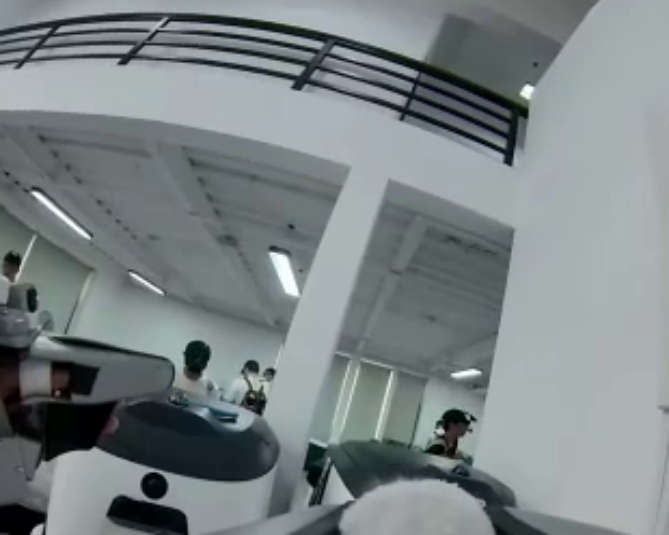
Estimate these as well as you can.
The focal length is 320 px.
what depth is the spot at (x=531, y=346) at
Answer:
around 106.0cm
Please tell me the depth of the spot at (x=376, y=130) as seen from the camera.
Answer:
around 185.7cm
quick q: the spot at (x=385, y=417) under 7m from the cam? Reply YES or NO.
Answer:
YES
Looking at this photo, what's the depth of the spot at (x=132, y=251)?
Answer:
around 507.3cm
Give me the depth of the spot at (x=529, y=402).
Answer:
around 93.3cm
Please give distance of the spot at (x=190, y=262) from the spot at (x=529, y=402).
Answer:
around 469.5cm
